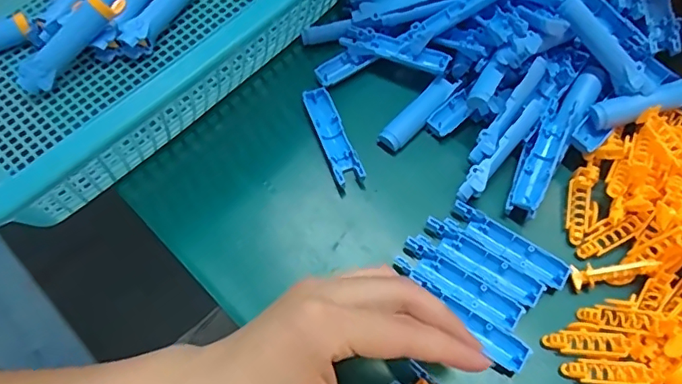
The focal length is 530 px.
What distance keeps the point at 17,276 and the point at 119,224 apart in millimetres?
214

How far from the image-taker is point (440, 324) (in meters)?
0.254

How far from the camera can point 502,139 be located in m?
0.336

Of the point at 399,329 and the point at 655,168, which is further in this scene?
the point at 655,168

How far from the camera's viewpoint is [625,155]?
0.330 meters

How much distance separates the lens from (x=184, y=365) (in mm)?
254

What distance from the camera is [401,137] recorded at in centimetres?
36.1

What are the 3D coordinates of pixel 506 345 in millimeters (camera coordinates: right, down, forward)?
(94, 87, 300)

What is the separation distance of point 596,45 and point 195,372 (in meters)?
0.305

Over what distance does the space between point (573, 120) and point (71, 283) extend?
40.11 inches

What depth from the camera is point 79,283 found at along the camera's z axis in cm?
106.3

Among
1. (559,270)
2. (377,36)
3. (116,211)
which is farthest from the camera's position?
(116,211)

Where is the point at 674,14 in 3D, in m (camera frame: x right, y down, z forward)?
(0.218, -0.116, 0.346)

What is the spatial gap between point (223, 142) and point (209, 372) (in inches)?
6.88

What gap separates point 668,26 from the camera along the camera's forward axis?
0.346 metres

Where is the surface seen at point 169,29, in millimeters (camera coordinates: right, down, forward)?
(-132, -125, 406)

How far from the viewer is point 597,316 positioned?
0.305 meters

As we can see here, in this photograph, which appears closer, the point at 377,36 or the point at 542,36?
the point at 542,36

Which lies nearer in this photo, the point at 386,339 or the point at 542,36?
the point at 386,339

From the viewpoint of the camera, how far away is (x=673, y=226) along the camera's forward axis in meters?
0.297

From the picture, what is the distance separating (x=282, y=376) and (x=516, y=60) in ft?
0.779

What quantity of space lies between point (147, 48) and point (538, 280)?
1.028 feet

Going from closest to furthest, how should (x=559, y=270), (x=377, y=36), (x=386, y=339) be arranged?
(x=386, y=339), (x=559, y=270), (x=377, y=36)
